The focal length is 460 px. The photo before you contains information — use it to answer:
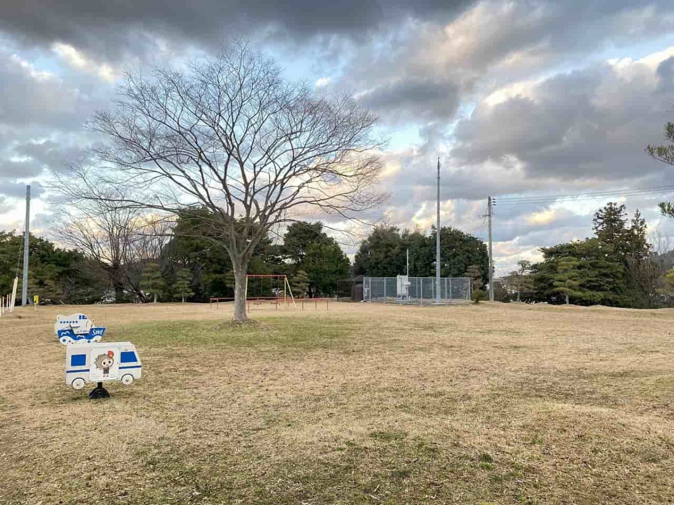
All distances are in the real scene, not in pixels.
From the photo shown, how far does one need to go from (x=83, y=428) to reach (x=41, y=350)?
5680 millimetres

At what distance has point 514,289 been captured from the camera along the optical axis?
32844mm

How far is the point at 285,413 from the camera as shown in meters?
4.37

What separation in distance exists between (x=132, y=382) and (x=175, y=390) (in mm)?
695

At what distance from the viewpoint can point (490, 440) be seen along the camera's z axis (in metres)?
3.55

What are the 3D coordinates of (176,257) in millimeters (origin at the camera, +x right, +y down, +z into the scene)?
(-11333, 377, 32688)

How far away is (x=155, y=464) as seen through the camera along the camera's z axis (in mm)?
3125

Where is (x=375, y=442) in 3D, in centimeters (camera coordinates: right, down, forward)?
(29, 145, 352)

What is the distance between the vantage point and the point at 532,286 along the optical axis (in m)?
31.7

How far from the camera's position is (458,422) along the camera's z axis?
4.02 meters

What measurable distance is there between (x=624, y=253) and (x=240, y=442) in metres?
36.3

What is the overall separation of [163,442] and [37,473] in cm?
82

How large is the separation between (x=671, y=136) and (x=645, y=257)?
32705 millimetres

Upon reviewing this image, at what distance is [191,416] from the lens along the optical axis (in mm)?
4312

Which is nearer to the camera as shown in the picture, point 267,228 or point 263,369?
point 263,369

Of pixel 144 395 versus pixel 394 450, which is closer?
pixel 394 450

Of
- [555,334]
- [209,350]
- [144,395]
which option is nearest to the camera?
[144,395]

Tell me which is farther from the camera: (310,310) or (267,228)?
(310,310)

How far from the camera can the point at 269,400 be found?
16.0 feet

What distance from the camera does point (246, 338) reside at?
33.4 feet

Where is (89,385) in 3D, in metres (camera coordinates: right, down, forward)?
(-3.00, 1.61, 5.60)

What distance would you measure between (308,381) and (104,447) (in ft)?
8.95

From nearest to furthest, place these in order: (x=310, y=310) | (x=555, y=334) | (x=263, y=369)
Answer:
(x=263, y=369)
(x=555, y=334)
(x=310, y=310)
